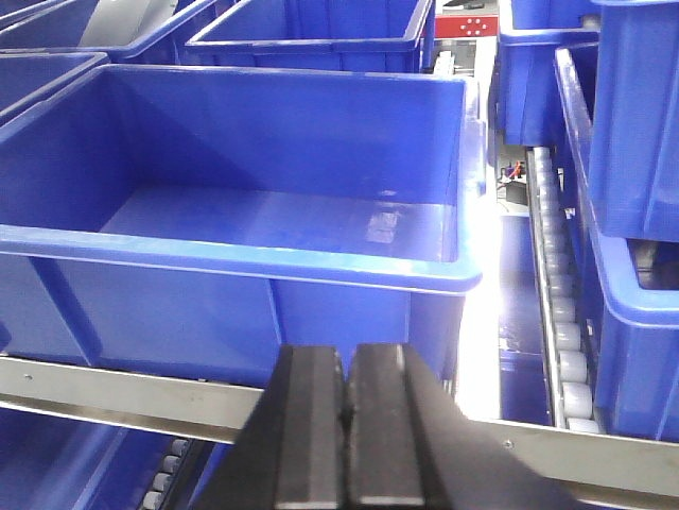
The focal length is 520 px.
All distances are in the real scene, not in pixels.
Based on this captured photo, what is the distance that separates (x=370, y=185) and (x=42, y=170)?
1.245ft

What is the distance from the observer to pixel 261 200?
2.293 feet

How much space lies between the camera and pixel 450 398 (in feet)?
0.313

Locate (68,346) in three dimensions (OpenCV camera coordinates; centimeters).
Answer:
(-24.5, 9.9, 48.0)

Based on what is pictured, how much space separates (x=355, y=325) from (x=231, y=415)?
0.180 meters

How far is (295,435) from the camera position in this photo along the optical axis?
0.086m

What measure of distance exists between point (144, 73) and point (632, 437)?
64.6cm

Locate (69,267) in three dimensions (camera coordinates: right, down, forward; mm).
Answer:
(-209, 23, 411)

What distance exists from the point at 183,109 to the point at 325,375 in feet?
2.105

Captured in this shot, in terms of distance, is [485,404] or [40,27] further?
[40,27]

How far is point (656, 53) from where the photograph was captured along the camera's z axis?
1.015 ft

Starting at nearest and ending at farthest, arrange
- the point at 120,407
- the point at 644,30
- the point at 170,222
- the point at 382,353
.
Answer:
the point at 382,353 < the point at 644,30 < the point at 120,407 < the point at 170,222

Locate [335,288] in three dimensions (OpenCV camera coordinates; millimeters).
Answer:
(-2, 36, 373)

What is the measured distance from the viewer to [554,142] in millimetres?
773

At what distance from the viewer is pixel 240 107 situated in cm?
65.8

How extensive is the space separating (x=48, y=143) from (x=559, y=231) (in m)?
0.605

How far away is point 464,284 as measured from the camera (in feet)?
1.109

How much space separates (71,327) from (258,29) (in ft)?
2.533

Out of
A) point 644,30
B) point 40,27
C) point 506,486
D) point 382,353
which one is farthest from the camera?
point 40,27

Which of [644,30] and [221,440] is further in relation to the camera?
[221,440]

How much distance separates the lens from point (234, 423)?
1.634ft

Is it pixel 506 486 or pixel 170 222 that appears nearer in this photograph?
pixel 506 486

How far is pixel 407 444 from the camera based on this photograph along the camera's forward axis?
8.5 centimetres
